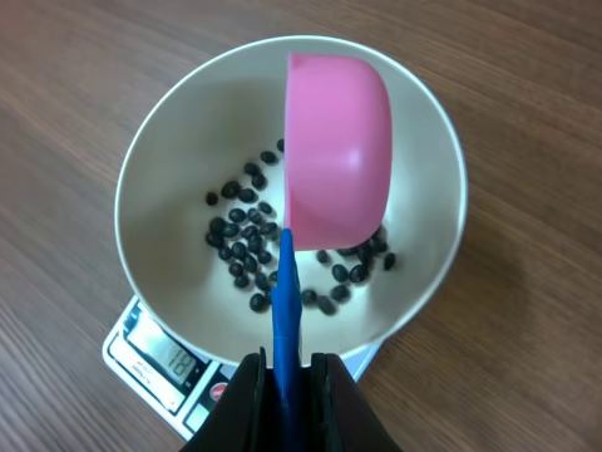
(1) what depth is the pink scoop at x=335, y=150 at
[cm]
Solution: 12.6
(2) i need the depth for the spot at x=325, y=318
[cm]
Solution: 22.9
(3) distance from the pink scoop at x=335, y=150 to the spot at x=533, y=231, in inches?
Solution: 7.8
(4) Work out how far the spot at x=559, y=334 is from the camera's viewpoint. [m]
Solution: 0.245
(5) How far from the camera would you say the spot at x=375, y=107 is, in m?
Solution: 0.129
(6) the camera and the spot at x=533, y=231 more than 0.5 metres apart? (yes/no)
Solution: No
